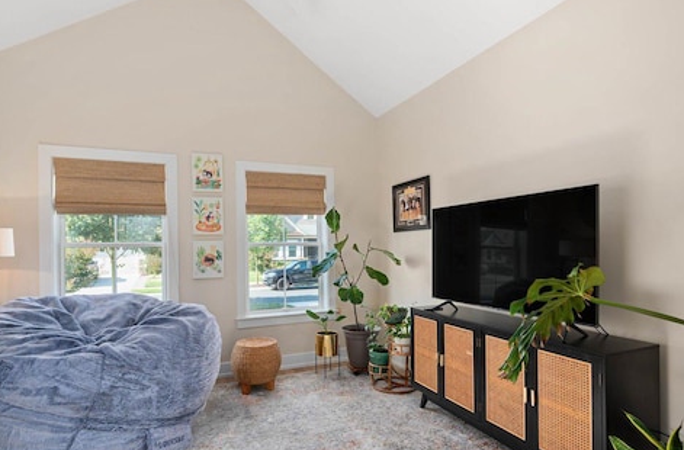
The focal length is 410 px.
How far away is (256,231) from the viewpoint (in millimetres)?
4264

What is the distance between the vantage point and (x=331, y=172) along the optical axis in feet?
14.9

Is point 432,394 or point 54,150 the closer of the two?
point 432,394

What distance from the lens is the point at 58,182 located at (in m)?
3.50

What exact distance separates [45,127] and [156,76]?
1.02 meters

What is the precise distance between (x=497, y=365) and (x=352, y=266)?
91.1 inches

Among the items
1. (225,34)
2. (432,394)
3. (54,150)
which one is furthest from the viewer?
(225,34)

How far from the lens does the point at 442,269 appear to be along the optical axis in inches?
127

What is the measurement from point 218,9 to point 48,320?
10.6ft

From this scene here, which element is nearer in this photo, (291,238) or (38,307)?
(38,307)

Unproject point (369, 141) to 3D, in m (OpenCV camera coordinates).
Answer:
(0.31, -0.94, 4.76)

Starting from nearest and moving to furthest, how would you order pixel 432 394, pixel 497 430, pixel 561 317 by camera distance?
1. pixel 561 317
2. pixel 497 430
3. pixel 432 394

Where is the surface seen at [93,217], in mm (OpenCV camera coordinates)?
(-2231, -64, 3705)

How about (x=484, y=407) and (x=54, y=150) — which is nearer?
(x=484, y=407)

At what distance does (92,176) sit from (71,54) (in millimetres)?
1062

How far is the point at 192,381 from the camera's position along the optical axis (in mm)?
2447

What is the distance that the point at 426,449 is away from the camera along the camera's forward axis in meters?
2.47

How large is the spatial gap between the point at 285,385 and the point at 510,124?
2.85 meters

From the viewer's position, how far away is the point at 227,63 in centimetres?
418

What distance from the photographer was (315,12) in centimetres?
381

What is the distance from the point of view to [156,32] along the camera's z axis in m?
3.91

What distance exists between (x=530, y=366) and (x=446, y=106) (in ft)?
7.53

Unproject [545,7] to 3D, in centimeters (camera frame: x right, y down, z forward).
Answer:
(128, -136, 270)
